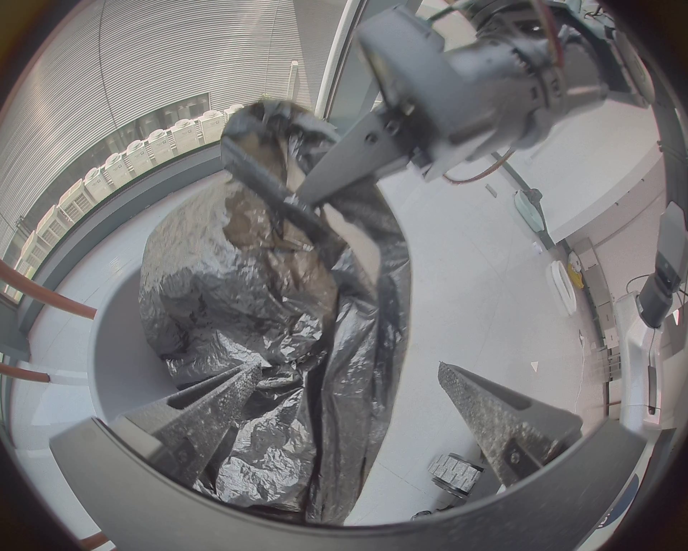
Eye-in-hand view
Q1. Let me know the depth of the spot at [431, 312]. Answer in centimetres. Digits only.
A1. 46.5

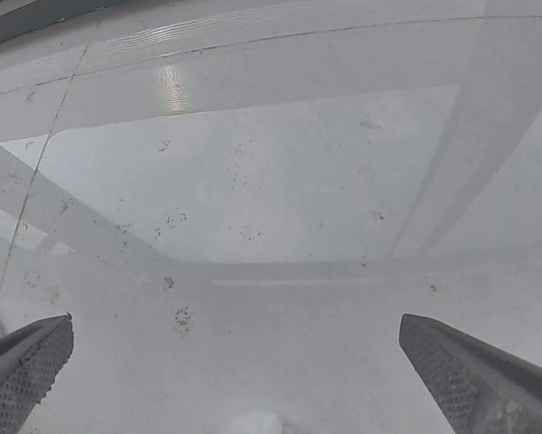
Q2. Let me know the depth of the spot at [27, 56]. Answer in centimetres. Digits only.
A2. 40.9

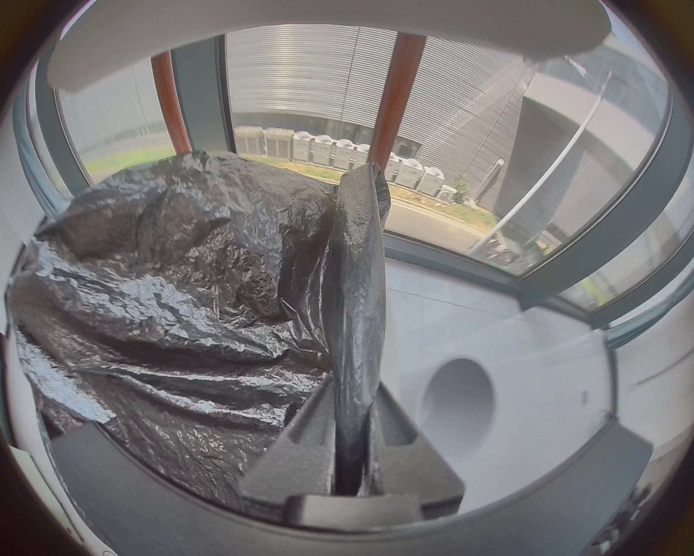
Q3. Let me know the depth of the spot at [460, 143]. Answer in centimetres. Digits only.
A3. 38.7

